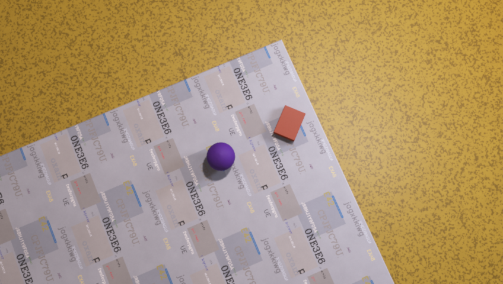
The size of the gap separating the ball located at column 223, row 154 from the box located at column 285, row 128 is 90 millimeters.
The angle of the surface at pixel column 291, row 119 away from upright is 90°.
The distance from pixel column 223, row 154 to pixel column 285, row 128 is 142 millimeters.
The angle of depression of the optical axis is 81°.
